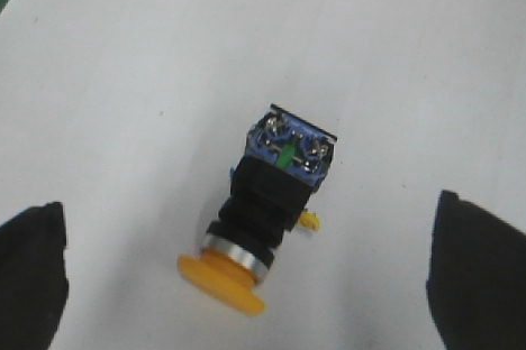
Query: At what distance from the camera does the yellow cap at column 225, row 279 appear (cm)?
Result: 20.6 cm
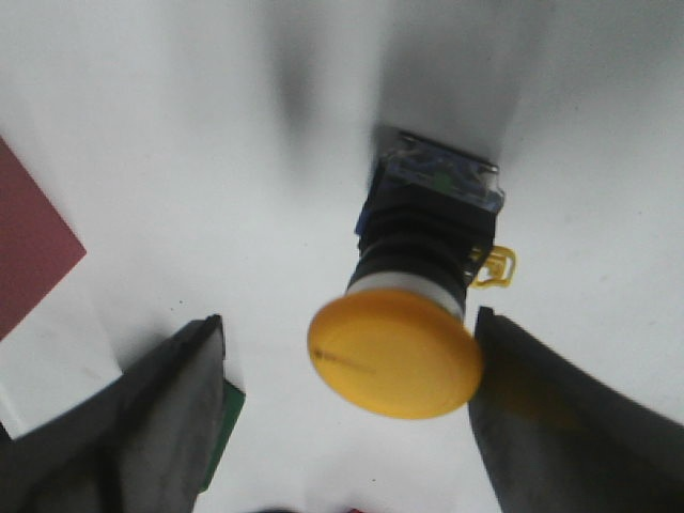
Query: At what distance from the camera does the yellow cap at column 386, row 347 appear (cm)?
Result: 10.9 cm
